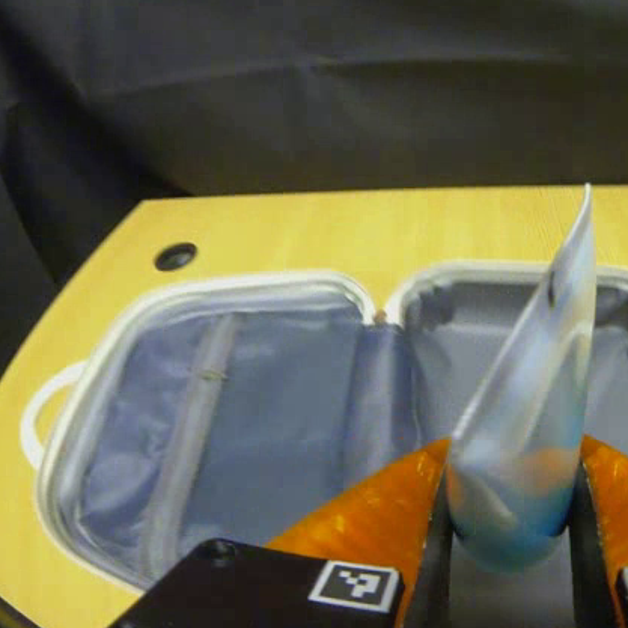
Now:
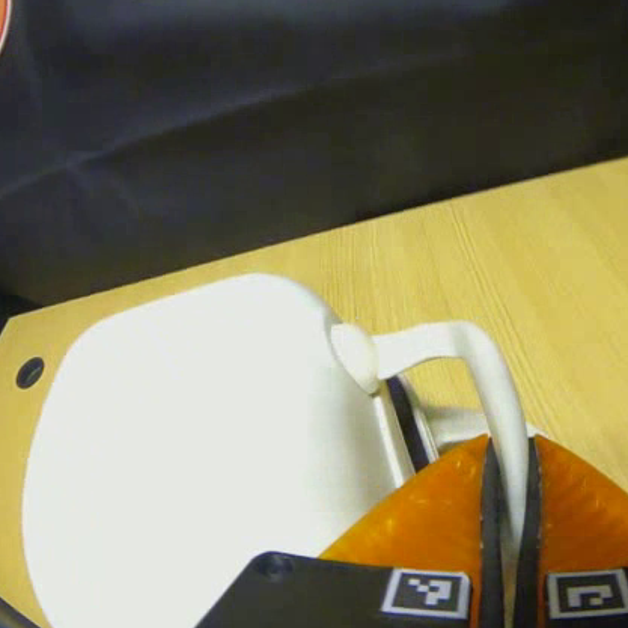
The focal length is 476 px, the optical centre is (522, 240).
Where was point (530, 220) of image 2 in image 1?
out of view
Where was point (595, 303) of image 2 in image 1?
out of view
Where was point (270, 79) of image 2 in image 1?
[531, 42]
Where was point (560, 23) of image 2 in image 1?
out of view
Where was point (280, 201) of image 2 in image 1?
[496, 150]
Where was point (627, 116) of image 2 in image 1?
out of view
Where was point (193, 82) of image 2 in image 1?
[457, 23]
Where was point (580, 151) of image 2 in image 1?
out of view
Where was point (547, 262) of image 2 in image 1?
out of view
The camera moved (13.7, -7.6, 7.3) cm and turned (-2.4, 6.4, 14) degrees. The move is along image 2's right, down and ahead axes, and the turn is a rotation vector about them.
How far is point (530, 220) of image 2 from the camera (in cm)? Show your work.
Same point in image 1: out of view, so can't triangulate
Depth: about 49.2 cm
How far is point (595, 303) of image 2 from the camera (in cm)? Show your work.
Same point in image 1: out of view, so can't triangulate
Depth: about 39.0 cm
